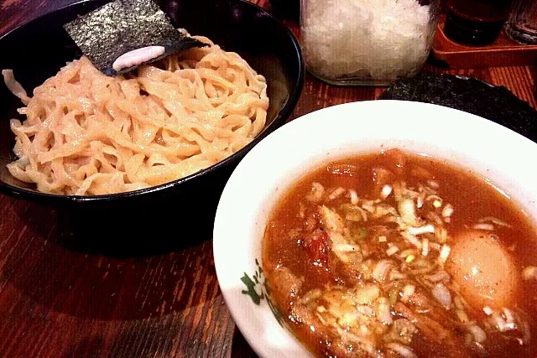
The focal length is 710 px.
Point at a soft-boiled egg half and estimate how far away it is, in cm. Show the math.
Pixel: (482, 270)
Opposite edges: (461, 232), (505, 306)
Size in pixels = √((505 - 461)² + (306 - 232)²) = 86 px
Real size ≈ 4.9 cm
Distance = focal length · real size / size in pixels = 710 · 4.9 / 86 = 40.5 cm
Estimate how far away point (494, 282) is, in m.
0.399
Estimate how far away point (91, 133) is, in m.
0.520
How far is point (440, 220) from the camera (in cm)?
42.8
